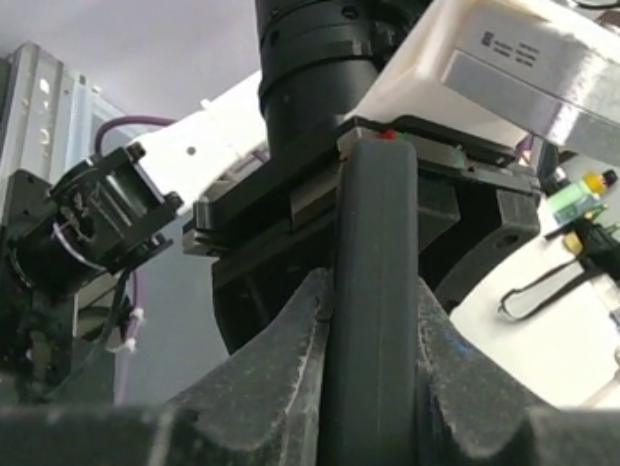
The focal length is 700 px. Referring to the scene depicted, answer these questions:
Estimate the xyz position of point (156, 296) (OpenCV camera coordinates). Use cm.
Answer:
(-15.0, 6.2, 71.0)

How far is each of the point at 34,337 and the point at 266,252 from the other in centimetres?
39.6

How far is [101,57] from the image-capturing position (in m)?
0.788

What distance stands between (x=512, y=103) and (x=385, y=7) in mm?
102

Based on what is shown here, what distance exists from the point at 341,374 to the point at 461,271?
0.417ft

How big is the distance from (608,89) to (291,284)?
121mm

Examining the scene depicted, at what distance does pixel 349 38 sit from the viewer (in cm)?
22.8

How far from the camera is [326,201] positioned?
200 millimetres

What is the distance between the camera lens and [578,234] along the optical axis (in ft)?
7.897

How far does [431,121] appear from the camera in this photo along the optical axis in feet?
0.620

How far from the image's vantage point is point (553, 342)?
2343mm

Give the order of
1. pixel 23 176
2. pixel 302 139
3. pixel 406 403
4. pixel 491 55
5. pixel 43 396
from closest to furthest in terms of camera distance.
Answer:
pixel 406 403 < pixel 491 55 < pixel 302 139 < pixel 43 396 < pixel 23 176

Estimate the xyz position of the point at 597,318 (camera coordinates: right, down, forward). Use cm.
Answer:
(98.0, 29.0, 229.2)

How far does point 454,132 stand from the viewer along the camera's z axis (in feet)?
0.635

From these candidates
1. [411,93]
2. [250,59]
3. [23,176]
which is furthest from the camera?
[250,59]

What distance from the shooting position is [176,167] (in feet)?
1.728

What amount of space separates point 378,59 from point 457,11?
0.228 feet

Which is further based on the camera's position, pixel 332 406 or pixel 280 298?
pixel 280 298

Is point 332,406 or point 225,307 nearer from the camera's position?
point 332,406

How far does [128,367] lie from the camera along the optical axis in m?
0.630

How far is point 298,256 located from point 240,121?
334 millimetres

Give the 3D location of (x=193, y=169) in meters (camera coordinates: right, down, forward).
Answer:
(-0.086, -0.048, 0.528)

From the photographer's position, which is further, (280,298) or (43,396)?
(43,396)
